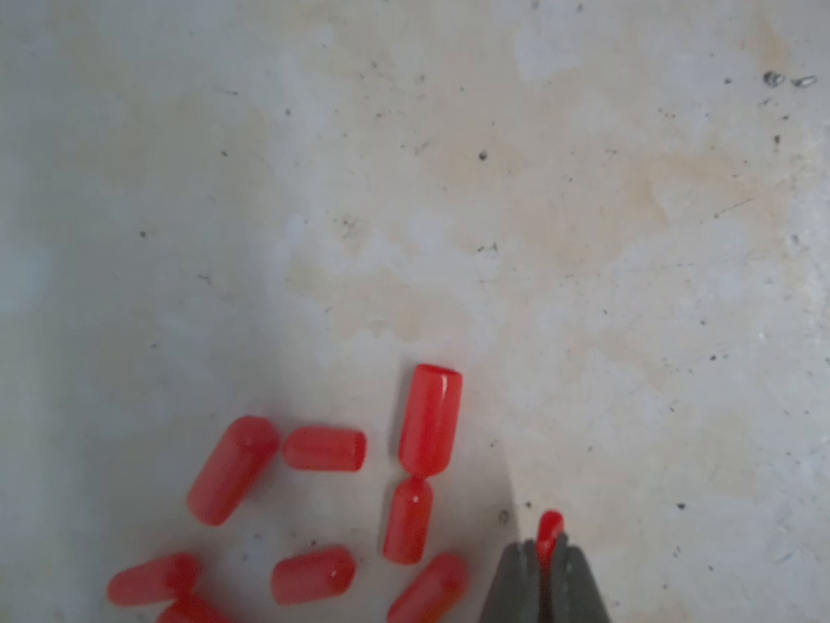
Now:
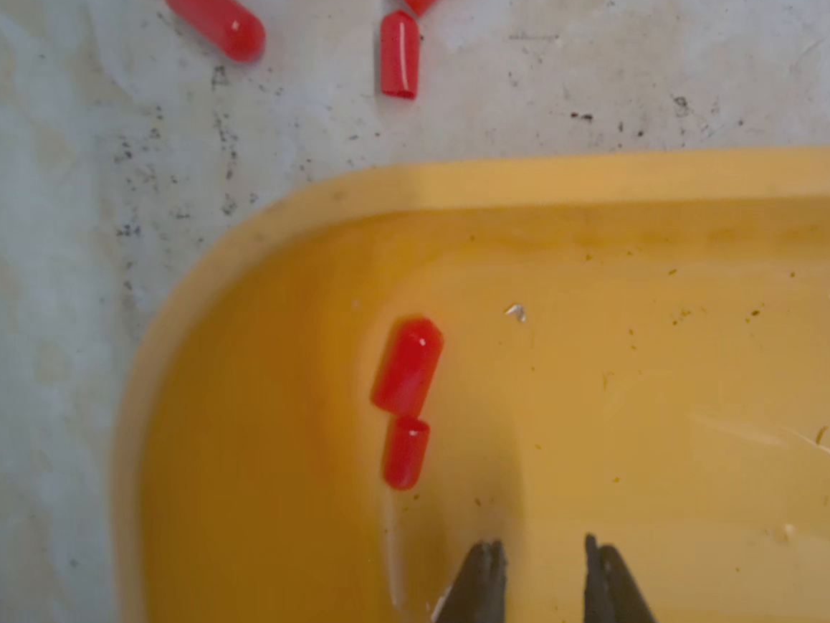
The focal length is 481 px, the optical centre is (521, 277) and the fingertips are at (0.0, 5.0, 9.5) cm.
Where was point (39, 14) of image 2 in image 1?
[5, 617]
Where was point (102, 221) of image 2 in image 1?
out of view
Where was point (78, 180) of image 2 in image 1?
out of view
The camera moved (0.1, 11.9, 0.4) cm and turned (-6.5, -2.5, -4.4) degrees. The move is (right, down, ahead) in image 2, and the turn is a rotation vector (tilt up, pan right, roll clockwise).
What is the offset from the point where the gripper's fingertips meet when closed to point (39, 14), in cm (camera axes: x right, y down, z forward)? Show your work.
Same point in image 1: (5, 617)
Lens distortion: small
Without the rotation = (5, 617) rotated by (6.5, 2.5, 4.4) degrees = (58, 494)
Shift in y = 494 - 14 = 480 px
Pixels from centre = 494 - 277 = 217 px
Depth = (focal length × move down - pixels from centre × move ahead) / shift = (481 × 11.9 - 217 × 0.4) / 480 = (5723.9 - 86.8) / 480 = 5637.1 / 480 = 11.7 cm
Right of the camera ≈ -11.8 cm
Down from the camera ≈ -6.0 cm
From the fingertips = (right, down, depth) - fingertips = (-11.8, -6.0, 11.7) - (0.0, 5.0, 9.5) = (-11.8, -11.0, 2.2) cm
If I closed now, would that point be between the fingertips? no
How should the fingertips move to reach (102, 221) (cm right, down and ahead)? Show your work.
Same point in image 1: out of view, so can't triangulate
Estimated depth ≈ 13.1 cm
Right of the camera = (x - centre x) × depth / focal length = (102 - 521) × 13.1 / 481 = -11.4 cm
Down from the camera = (y - centre y) × depth / focal length = (221 - 277) × 13.1 / 481 = -1.5 cm
From the fingertips = (right, down, depth) - fingertips = (-11.4, -1.5, 13.1) - (0.0, 5.0, 9.5) = (-11.4, -6.5, 3.6) cm
If I closed now, would that point be between the fingertips? no
